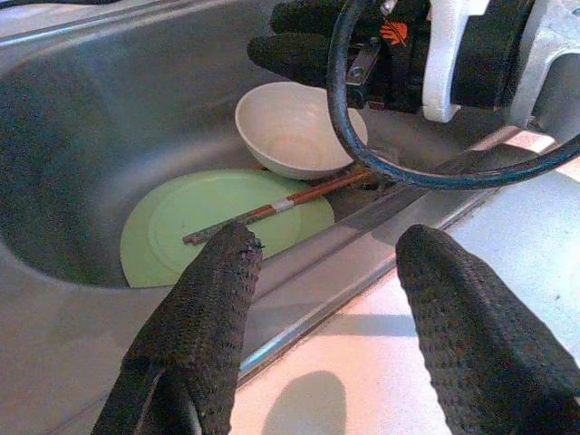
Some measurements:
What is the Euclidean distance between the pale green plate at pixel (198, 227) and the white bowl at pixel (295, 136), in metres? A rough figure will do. 0.16
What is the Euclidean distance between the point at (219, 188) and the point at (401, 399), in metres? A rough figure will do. 0.34
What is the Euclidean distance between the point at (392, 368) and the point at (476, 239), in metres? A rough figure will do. 0.07
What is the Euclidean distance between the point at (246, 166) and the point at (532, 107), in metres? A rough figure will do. 0.35
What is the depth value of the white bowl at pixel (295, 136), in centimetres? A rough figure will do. 45
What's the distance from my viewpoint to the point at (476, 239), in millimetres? 163
